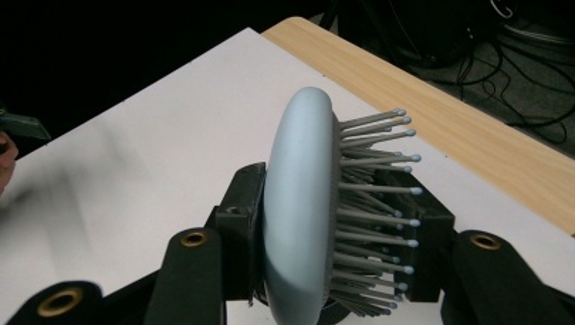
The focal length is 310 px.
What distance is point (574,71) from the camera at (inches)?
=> Estimated at 46.8 inches.
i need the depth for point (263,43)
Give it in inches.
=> Its depth is about 20.0 inches.
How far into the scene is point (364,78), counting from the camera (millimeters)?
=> Roughly 443 millimeters from the viewpoint.
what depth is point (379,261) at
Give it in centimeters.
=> It's roughly 8.5 centimeters from the lens.
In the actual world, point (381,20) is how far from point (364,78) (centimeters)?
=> Estimated: 104.6 centimeters.
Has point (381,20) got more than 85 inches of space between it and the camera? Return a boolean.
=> False
